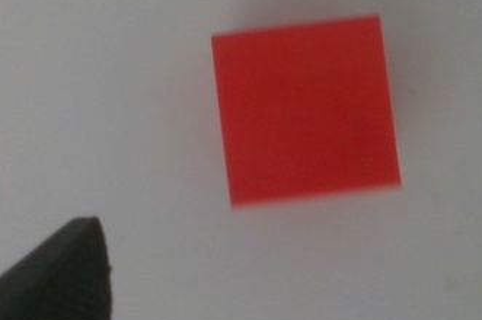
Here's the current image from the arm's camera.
| three-part end effector move to the red cube | 0.1 cm to the left; 0.6 cm up; 8.0 cm forward. |
